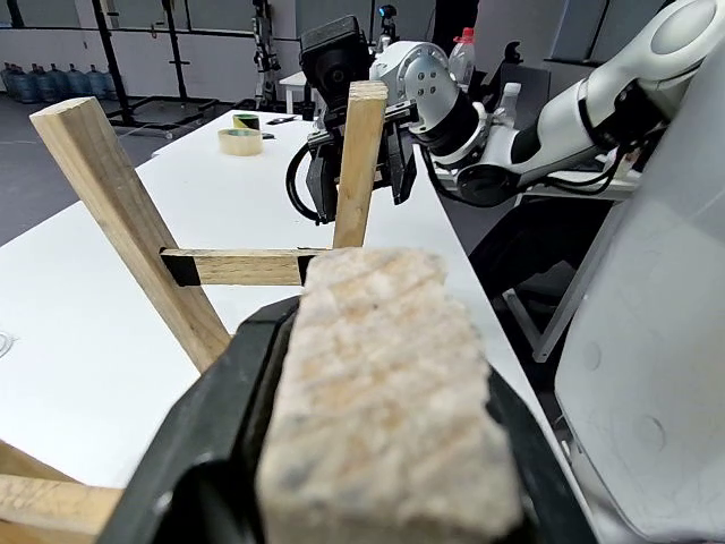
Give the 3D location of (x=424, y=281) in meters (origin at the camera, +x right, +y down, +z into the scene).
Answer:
(0.013, -0.002, 0.072)

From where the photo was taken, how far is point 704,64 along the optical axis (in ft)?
0.754

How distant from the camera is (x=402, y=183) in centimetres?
24.2

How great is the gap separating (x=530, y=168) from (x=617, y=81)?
101 millimetres

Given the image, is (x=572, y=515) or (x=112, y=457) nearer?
(x=572, y=515)

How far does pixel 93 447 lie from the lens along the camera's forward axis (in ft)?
0.901

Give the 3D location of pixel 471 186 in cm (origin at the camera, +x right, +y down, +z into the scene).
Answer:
(12.7, -12.4, 40.9)

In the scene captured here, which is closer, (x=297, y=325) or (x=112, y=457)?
(x=297, y=325)

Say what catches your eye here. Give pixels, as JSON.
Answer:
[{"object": "thin crossbar", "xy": [231, 265]}]

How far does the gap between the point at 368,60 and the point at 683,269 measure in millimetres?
267

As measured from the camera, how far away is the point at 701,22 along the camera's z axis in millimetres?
241

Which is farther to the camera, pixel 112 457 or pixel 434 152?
pixel 434 152

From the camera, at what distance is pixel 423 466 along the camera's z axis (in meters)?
0.052

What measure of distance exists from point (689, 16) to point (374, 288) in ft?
1.192

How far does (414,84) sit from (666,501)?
39.3cm

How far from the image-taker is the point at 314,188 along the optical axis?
0.874 feet

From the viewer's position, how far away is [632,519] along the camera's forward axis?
9.61 inches

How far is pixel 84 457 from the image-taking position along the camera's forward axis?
0.877 ft
